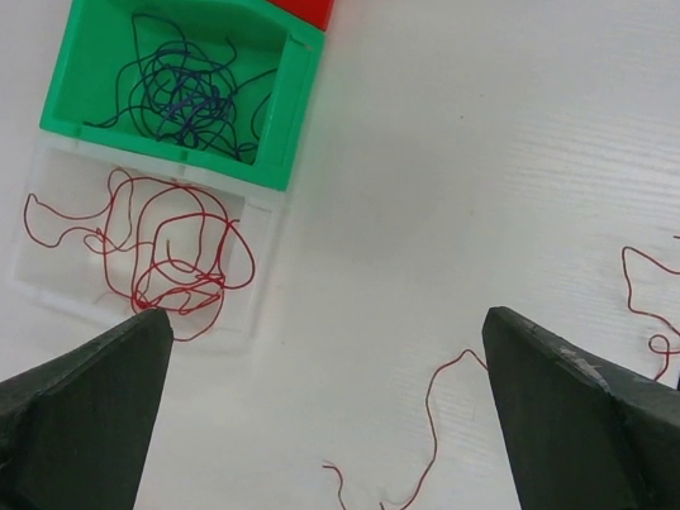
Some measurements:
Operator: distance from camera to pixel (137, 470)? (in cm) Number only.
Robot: 12.2
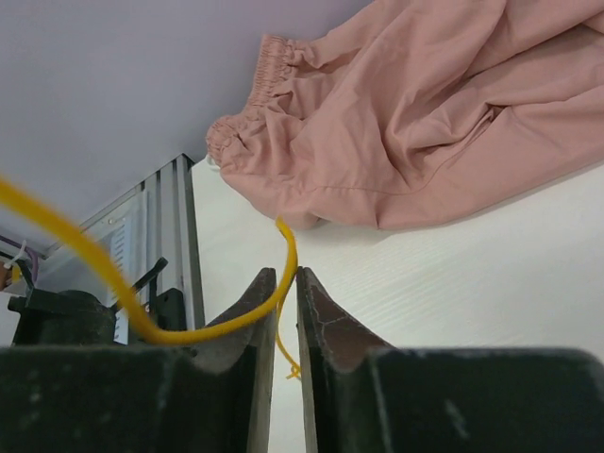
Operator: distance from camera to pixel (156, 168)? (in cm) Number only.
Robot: 56.6
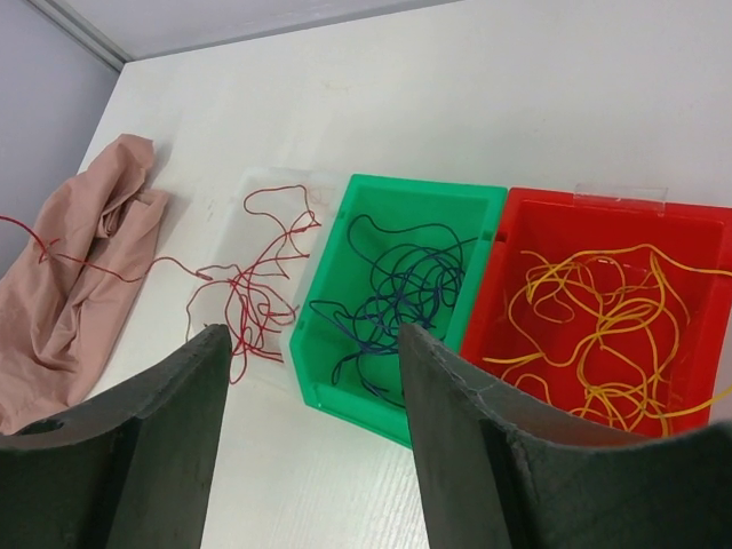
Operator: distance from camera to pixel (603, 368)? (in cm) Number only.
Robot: 32.9
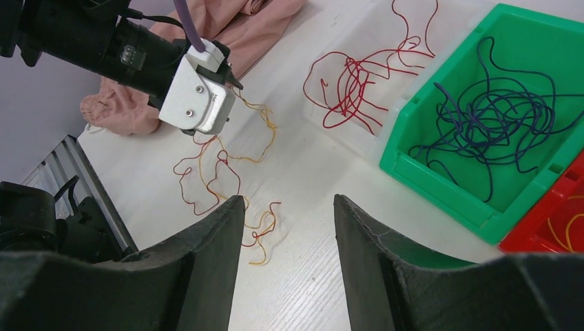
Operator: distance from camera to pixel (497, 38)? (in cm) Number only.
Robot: 28.3
